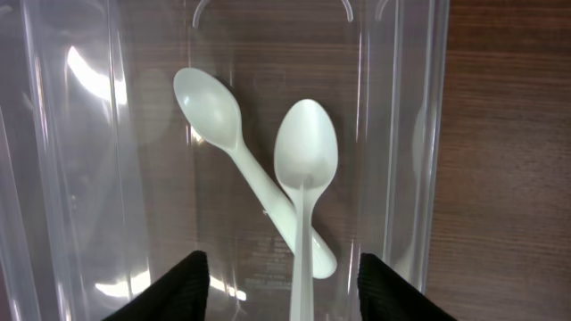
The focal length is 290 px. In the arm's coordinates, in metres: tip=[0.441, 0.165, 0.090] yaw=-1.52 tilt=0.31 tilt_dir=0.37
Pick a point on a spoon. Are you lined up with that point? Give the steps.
Spoon: pixel (207, 102)
Going straight down, the gripper lands at: (296, 200)
Error right in the image ~ -0.056 m
Error up in the image ~ 0.058 m
Image right, in the arm's axes = (cos(yaw), sin(yaw)) = (cos(-1.52), sin(-1.52)) = (0.051, -0.999)
Image up, in the arm's axes = (-sin(yaw), cos(yaw)) = (0.999, 0.051)
Move = error right * image right + error up * image up = -0.056 * (0.051, -0.999) + 0.058 * (0.999, 0.051) = (0.055, 0.059) m
Goal = tip + move = (0.441, 0.165) + (0.055, 0.059) = (0.496, 0.224) m
Length of the move = sqrt(0.055**2 + 0.059**2) = 0.081 m
Lined up (within 0.02 m)? 0.081 >= 0.02, so no
